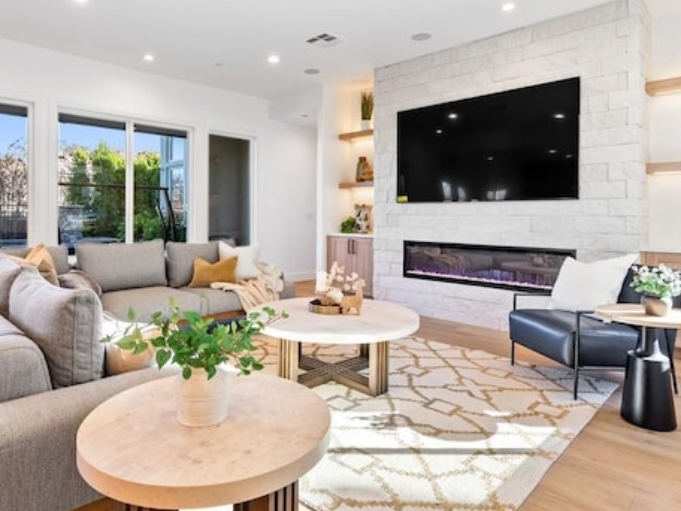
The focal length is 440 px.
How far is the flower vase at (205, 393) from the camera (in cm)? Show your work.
Opposite edges: (202, 369), (202, 427)
Physical span ≈ 16.3 cm
Span in pixels = 427 − 369 = 58 px
Depth = focal length × physical span ÷ span in pixels = 440 × 16.3 ÷ 58 = 123.7 cm
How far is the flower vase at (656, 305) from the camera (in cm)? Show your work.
Opposite edges: (641, 305), (672, 308)
Physical span ≈ 17.6 cm
Span in pixels = √((672 − 641)² + (308 − 305)²) = 31 px
Depth = focal length × physical span ÷ span in pixels = 440 × 17.6 ÷ 31 = 249.8 cm
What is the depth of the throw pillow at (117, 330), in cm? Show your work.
Opposite edges: (127, 313), (127, 372)
Physical span ≈ 22.8 cm
Span in pixels = 372 − 313 = 59 px
Depth = focal length × physical span ÷ span in pixels = 440 × 22.8 ÷ 59 = 170.0 cm
